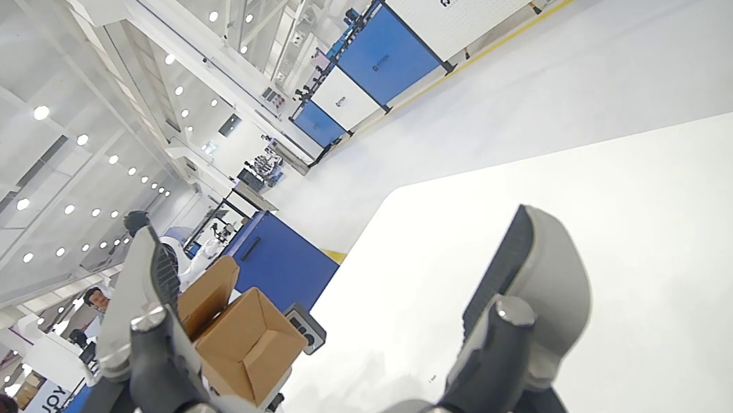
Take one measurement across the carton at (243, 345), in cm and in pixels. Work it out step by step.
Physical size ≈ 12.1 cm
Endpoints: (190, 286), (277, 382)
Size in pixels = sqrt((277 - 190)^2 + (382 - 286)^2) = 130 px
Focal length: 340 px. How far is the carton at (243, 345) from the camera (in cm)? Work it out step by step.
Distance = focal length * physical size / size in pixels = 340 * 12.1 / 130 = 31.6 cm
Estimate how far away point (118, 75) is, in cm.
451.0
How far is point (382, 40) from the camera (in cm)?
443.2
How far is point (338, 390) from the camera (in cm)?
56.1
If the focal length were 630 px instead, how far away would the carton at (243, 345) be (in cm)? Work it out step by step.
Distance = focal length * physical size / size in pixels = 630 * 12.1 / 130 = 58.6 cm
